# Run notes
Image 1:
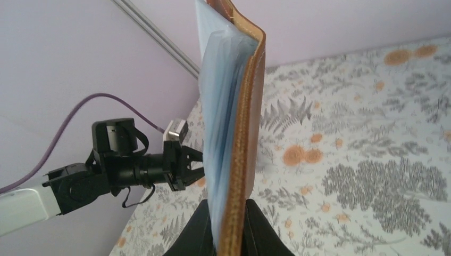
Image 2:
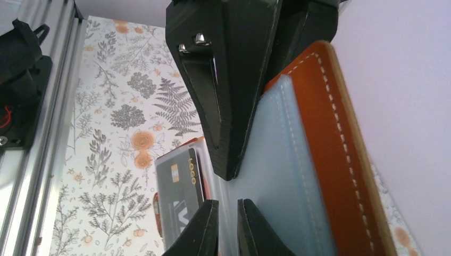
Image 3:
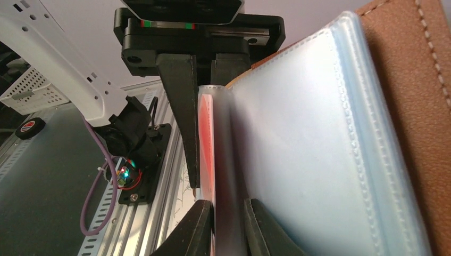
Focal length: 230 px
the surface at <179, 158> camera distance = 18.8 in
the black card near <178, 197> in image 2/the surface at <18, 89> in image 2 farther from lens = The surface at <18, 89> in image 2
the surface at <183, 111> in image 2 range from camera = 19.5 in
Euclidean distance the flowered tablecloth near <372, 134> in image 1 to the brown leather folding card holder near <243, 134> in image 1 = 15.2 in
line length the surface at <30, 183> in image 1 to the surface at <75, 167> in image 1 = 2.4 in
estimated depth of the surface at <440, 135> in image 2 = 18.8 in
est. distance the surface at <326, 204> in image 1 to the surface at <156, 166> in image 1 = 11.6 in
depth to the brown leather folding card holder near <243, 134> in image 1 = 2.9 in
